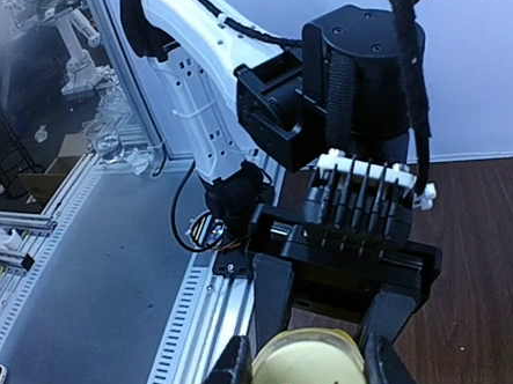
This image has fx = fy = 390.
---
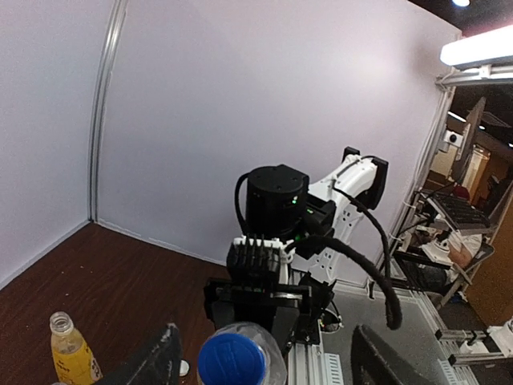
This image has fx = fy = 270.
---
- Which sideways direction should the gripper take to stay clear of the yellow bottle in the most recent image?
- Right
